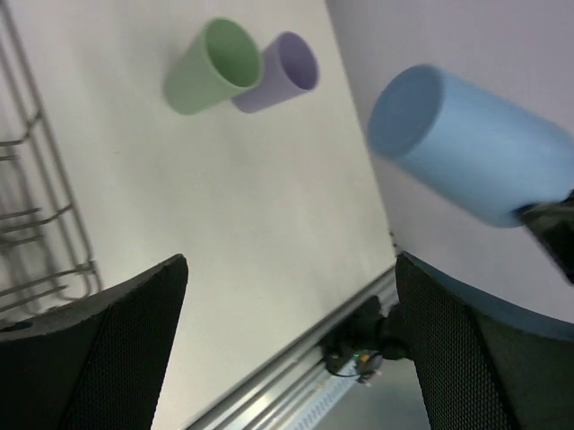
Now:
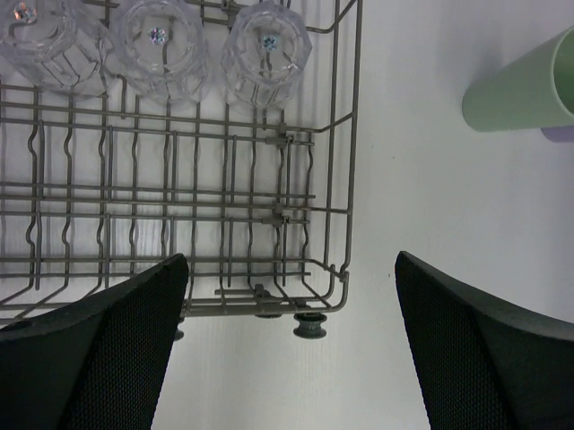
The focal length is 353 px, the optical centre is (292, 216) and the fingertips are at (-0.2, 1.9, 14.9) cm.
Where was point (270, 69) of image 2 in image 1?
out of view
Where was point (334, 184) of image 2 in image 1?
[59, 191]
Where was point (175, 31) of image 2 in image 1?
out of view
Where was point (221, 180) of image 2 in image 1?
out of view
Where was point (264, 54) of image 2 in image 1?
out of view
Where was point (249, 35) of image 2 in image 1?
out of view
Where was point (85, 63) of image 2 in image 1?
out of view
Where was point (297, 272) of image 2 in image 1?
[50, 290]
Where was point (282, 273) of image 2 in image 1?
[30, 298]
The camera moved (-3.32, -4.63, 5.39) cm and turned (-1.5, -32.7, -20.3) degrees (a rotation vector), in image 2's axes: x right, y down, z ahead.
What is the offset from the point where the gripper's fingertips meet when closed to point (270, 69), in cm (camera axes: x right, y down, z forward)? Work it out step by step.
Same point in image 1: out of view, so can't triangulate
Depth ≈ 28.1 cm
Right of the camera = (x - centre x) × depth / focal length = (270 - 292) × 28.1 / 353 = -1.8 cm
Down from the camera = (y - centre y) × depth / focal length = (69 - 216) × 28.1 / 353 = -11.7 cm
Offset = (right, down, depth) - fingertips = (-1.8, -11.7, 28.1) - (-0.2, 1.9, 14.9) = (-1.6, -13.6, 13.2) cm
Is that point where the fingertips would close? no
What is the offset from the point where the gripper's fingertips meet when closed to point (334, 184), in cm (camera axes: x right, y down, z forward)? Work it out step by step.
Same point in image 1: (59, 191)
Lens distortion: small
Without the rotation = (59, 191) rotated by (1.5, 32.7, 20.3) degrees = (304, 152)
Parallax in y = 152 - 184 = -32 px
Pixels from centre = 152 - 216 = -64 px
Depth = (focal length × move down - pixels from centre × move ahead) / parallax = (353 × (-4.63) - (-64) × 5.39) / (-32) = (-1634.39 - (-344.96)) / (-32) = -1289.43 / (-32) = 40.3 cm
Right of the camera = (x - centre x) × depth / focal length = (334 - 292) × 40.3 / 353 = 4.8 cm
Down from the camera = (y - centre y) × depth / focal length = (184 - 216) × 40.3 / 353 = -3.7 cm
Offset = (right, down, depth) - fingertips = (4.8, -3.7, 40.3) - (-0.2, 1.9, 14.9) = (5.0, -5.6, 25.4) cm
Is that point where the fingertips would close? no
